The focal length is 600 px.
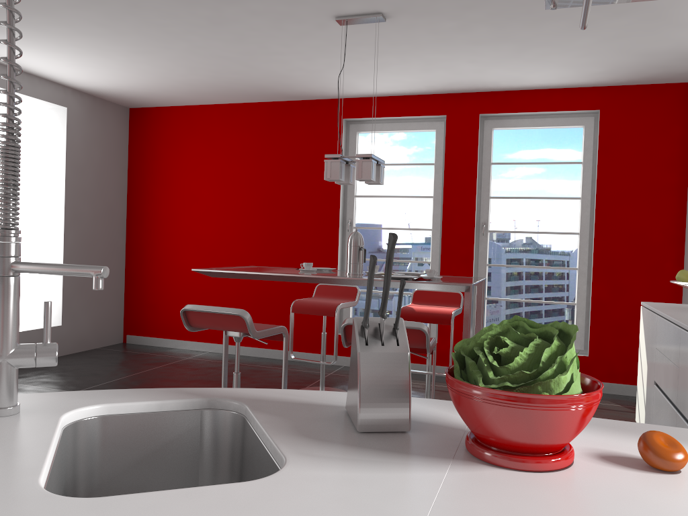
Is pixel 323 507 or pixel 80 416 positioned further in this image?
pixel 80 416

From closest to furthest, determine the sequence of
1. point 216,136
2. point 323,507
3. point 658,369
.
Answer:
1. point 323,507
2. point 658,369
3. point 216,136

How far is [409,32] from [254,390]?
10.8 feet

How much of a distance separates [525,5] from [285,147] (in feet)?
9.99

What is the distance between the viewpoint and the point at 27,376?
4.92 meters

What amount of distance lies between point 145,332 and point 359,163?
399 centimetres

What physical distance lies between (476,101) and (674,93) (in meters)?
1.60

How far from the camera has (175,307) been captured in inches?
253

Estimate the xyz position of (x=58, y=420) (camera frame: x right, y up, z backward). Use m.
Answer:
(-0.47, -0.27, -0.98)

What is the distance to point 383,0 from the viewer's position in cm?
344

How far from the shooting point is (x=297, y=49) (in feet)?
14.3

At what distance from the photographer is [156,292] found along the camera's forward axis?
6.49 metres

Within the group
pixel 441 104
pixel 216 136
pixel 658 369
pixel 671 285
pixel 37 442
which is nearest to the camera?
pixel 37 442

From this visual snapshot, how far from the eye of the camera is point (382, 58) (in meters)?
4.50

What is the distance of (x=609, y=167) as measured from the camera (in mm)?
5035

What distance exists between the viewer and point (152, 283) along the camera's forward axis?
6504 millimetres

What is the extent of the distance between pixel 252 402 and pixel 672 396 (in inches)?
98.8

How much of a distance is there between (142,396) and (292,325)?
3.44m

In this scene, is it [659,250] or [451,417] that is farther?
[659,250]

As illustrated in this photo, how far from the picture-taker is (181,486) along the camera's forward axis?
44.6 inches

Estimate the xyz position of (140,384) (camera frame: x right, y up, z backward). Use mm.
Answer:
(-1637, -1017, -4782)

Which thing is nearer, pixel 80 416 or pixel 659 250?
pixel 80 416

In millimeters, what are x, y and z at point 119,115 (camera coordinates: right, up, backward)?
(-2425, 1533, -6428)
